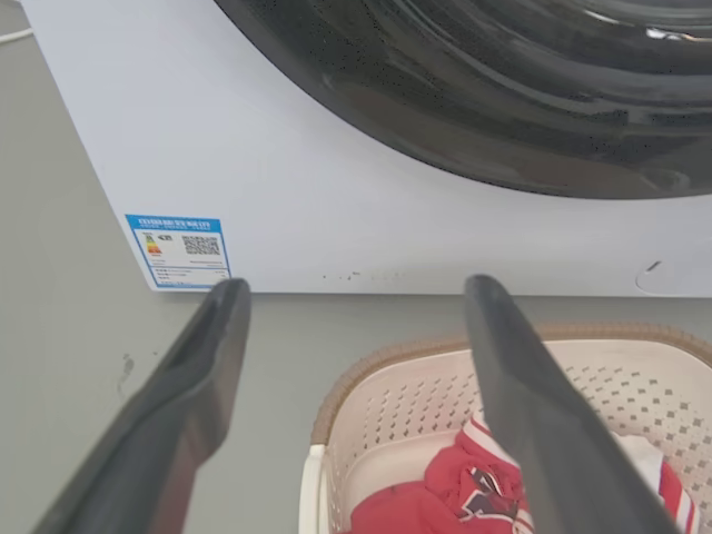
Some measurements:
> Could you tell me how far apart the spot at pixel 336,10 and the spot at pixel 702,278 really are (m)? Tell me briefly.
About 0.458 metres apart.
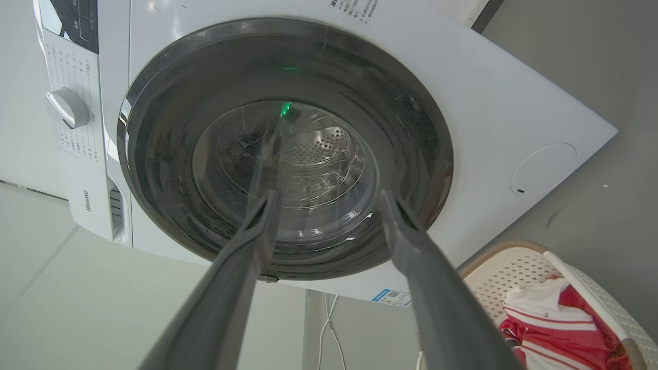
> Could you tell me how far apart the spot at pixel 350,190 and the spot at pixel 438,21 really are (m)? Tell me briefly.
About 0.291 metres apart.
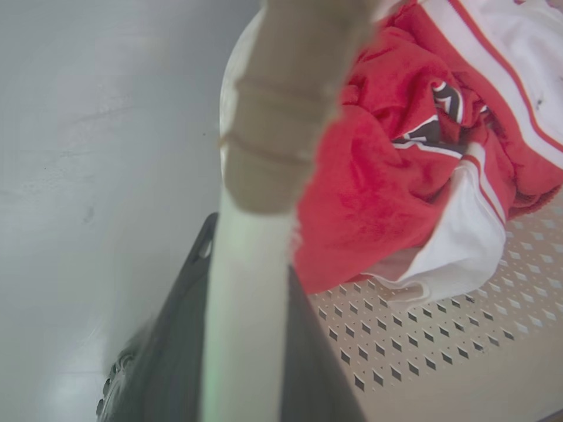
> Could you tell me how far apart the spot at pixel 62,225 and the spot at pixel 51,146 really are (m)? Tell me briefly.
About 0.089 metres apart.
